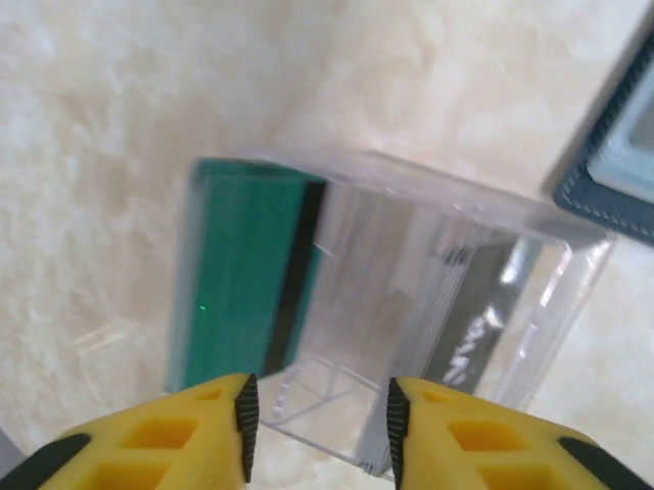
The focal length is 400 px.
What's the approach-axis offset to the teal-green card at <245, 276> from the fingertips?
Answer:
5 cm.
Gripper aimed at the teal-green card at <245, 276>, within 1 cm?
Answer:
No.
